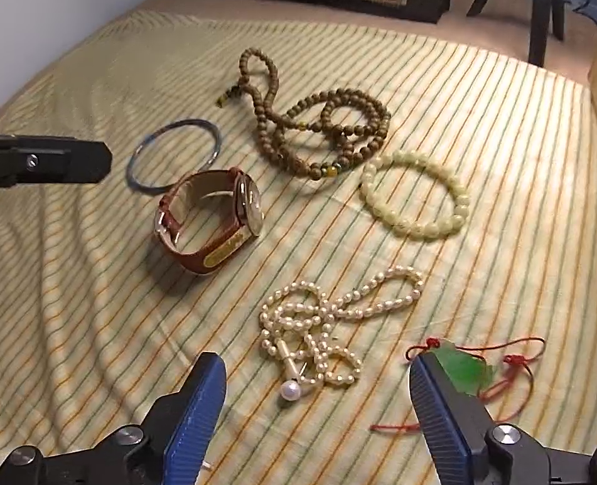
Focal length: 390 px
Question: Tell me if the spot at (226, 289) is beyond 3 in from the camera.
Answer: yes

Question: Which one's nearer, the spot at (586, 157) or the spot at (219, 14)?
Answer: the spot at (586, 157)

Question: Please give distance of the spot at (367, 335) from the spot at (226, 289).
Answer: 2.8 in

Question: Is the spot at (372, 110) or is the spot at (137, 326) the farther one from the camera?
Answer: the spot at (372, 110)

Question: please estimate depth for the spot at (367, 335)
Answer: 6.5 in

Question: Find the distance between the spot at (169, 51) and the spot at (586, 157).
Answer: 15.1 in

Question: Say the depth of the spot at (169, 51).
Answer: 13.7 in

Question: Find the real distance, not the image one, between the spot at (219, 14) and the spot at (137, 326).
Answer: 14.9 in

